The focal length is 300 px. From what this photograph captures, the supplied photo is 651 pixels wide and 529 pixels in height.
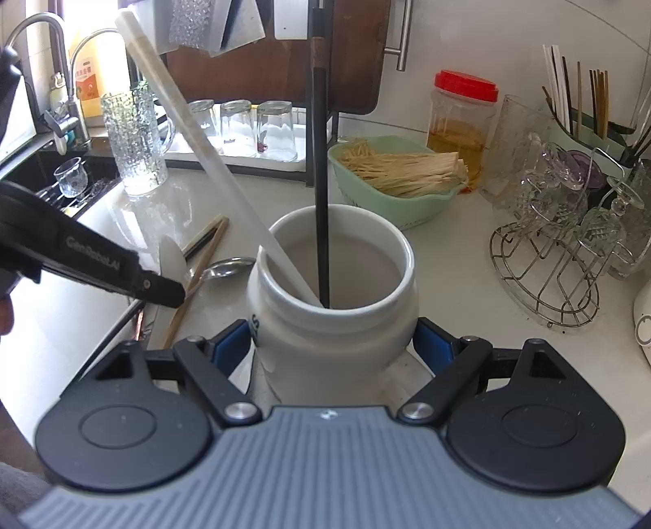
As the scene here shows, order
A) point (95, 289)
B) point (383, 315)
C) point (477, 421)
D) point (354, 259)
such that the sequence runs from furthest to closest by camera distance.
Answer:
1. point (95, 289)
2. point (354, 259)
3. point (383, 315)
4. point (477, 421)

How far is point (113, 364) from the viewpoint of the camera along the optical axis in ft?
0.215

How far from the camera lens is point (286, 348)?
10.3 centimetres

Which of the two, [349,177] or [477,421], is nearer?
[477,421]

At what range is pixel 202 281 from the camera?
26.3 cm

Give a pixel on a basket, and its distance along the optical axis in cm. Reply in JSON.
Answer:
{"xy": [401, 179], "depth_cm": 30.2}

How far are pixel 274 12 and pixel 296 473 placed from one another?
0.392m

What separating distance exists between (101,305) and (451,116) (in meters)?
0.470

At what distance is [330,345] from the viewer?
3.89 inches

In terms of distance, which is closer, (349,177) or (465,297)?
(465,297)

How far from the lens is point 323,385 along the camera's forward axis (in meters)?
0.108

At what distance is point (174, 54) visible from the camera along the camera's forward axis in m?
0.370

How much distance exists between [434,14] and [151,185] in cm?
48.9

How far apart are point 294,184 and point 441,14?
0.342 metres

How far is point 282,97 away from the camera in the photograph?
405 millimetres

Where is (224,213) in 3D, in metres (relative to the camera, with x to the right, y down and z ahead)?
(-0.127, -0.043, 0.345)

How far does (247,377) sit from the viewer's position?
19.7 cm

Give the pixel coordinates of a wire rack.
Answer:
[545,268]

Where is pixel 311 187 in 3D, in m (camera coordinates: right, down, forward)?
(-0.024, -0.083, 0.393)
